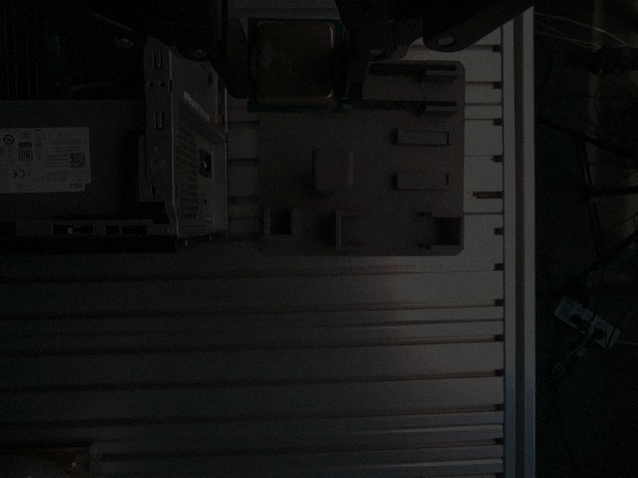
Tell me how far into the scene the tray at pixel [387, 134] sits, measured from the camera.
16.4 inches
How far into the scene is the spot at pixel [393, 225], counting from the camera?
16.6 inches
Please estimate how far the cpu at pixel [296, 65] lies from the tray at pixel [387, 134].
11.1 inches
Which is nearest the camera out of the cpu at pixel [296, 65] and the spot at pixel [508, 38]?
the cpu at pixel [296, 65]
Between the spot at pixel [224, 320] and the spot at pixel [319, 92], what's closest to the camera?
the spot at pixel [319, 92]
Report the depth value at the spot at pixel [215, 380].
16.9 inches
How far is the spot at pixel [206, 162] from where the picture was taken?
14.9 inches
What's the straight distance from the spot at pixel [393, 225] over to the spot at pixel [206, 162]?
7.9 inches
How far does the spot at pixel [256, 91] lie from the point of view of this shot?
6.0 inches
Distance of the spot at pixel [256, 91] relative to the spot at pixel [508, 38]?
15.4 inches
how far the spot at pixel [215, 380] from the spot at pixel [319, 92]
14.5 inches
